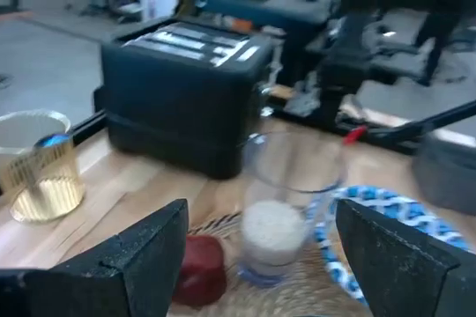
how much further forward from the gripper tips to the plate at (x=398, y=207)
24.5 cm.
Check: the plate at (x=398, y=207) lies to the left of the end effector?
No.
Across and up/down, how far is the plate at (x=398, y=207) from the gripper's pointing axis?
20.8 cm to the right, then 13.5 cm down.
